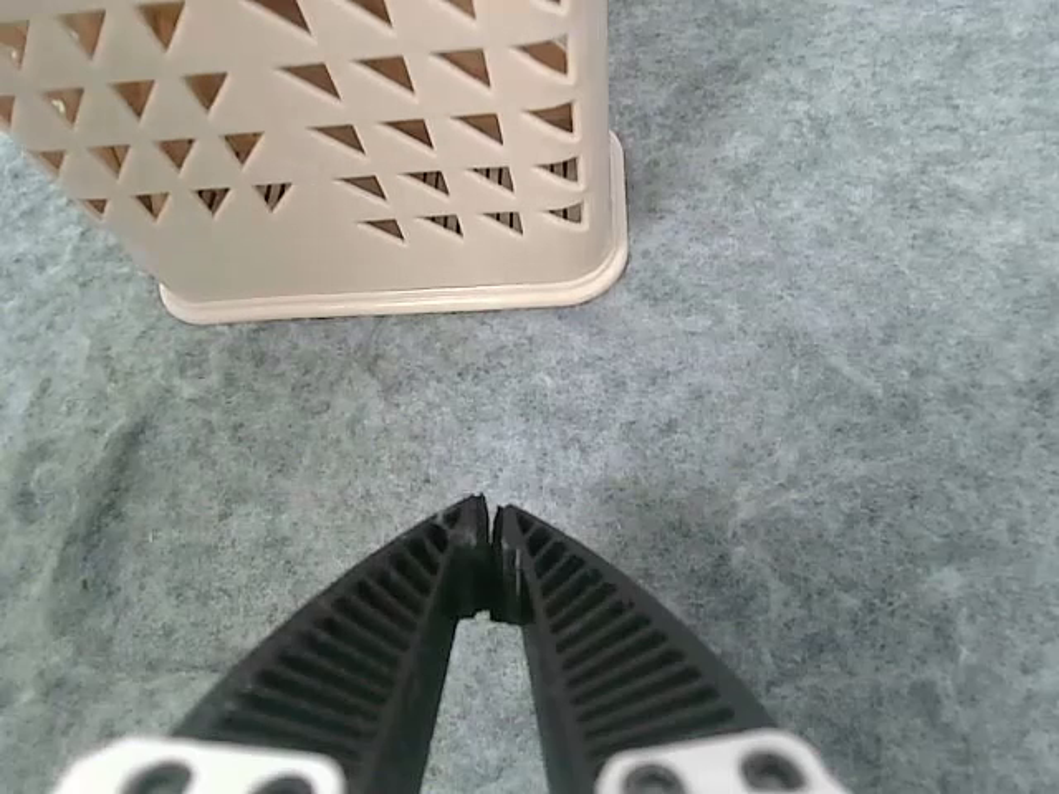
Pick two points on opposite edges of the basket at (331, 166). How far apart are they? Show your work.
Physical size ≈ 15.2 cm
Edges: (38, 162), (624, 162)
Apparent size = 624 - 38 = 586 px
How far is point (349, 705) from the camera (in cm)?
8.4
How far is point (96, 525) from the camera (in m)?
0.192
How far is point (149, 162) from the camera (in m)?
0.168
